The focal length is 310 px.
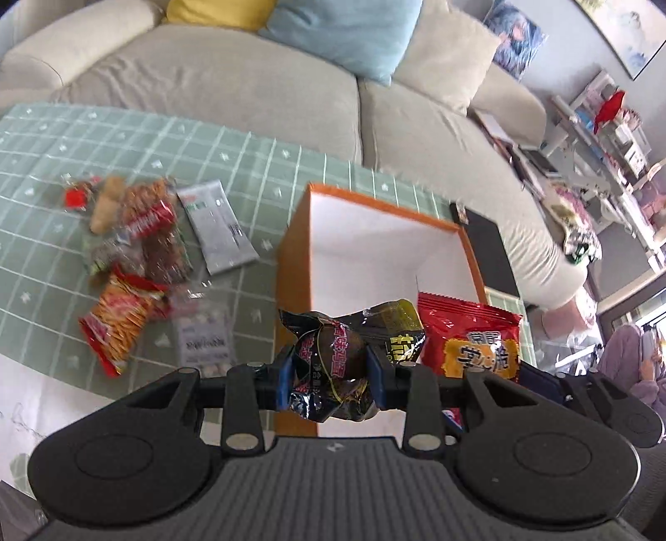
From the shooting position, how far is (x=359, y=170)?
0.548 metres

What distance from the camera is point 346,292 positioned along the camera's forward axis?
1.302ft

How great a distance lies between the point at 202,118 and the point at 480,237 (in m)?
0.591

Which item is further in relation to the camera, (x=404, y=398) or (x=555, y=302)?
(x=555, y=302)

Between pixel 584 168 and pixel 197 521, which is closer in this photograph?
pixel 197 521

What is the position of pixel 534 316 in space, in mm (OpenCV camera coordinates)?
(957, 182, 1251)

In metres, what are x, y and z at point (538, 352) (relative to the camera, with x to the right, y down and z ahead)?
(0.945, 0.346, 1.185)

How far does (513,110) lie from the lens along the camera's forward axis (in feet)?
3.560

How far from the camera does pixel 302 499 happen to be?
0.146ft

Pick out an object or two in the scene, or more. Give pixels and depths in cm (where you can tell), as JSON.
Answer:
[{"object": "orange box", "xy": [291, 249]}, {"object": "crumpled black snack packet", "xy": [333, 371], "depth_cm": 13.3}]

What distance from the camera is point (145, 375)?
25.3cm

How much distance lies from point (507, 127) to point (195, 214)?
138.4cm

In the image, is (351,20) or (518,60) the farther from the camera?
(518,60)

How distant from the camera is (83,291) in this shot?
25.8 centimetres

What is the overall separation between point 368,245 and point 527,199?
788mm

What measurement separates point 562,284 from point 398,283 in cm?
90.5

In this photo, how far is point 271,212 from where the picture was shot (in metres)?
0.417

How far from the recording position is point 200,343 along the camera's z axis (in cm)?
27.4
